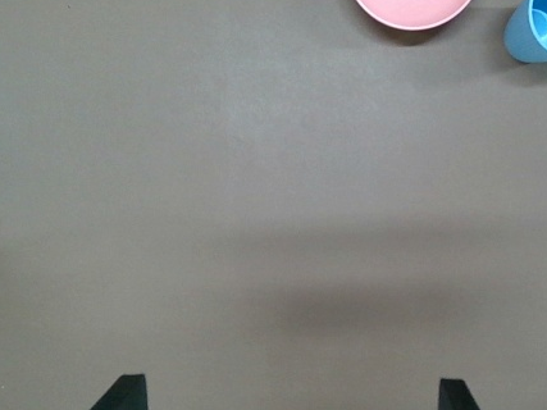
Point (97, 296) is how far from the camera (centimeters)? 59.3 cm
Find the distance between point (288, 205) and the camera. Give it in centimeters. 55.2 cm
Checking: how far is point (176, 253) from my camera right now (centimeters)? 57.5 cm
